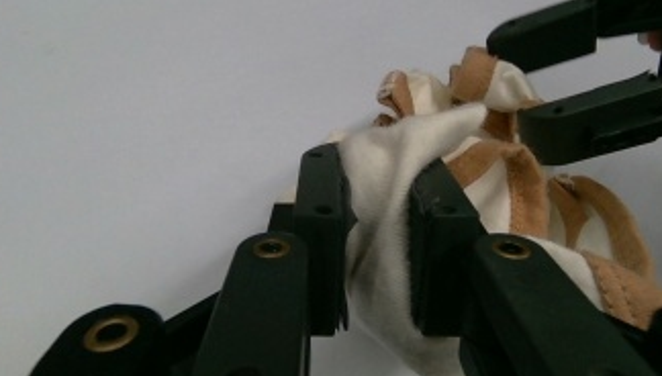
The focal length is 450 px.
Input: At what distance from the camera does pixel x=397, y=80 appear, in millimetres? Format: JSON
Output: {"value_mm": 159}
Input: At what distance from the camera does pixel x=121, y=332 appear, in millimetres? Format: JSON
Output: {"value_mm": 63}
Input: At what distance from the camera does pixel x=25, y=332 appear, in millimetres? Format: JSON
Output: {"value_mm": 166}
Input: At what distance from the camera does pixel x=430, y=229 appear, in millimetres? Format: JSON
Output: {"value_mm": 81}
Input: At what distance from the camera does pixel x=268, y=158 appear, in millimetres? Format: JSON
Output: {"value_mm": 230}
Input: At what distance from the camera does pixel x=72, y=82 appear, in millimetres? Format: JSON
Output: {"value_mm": 237}
